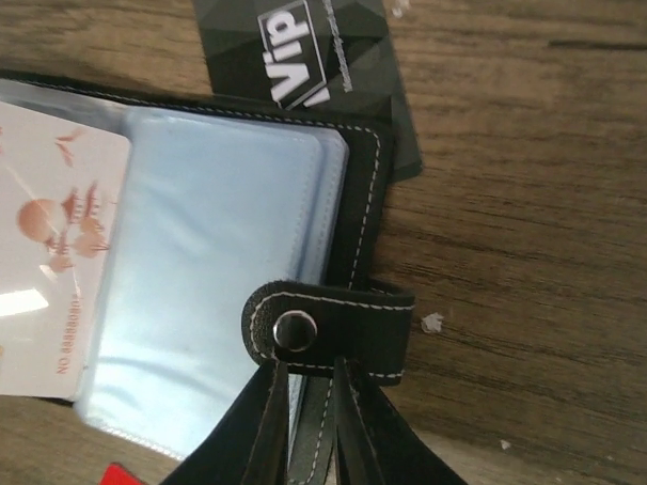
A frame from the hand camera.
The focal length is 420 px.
[request] If x increases rightward in the image, is the image x of the dark grey VIP card at pixel (297, 43) minus the image x of the white card at pixel (43, 175) negative or positive?
(1) negative
(2) positive
[reply] 2
[request] Laying a cloth over one half of the frame, right or left, which half leaves the white card at pixel (43, 175) uncovered?
(1) right
(2) left
[reply] 1
[request] Which sits closer to the frame's right border: the dark grey VIP card at pixel (297, 43) or the red VIP card at pixel (114, 474)?
(1) the dark grey VIP card
(2) the red VIP card
[reply] 1
[request] In an image editor, if I drag the gripper horizontally until it overlaps the red VIP card at pixel (114, 474), which direction, left or right, do I drag?
(1) right
(2) left
[reply] 2
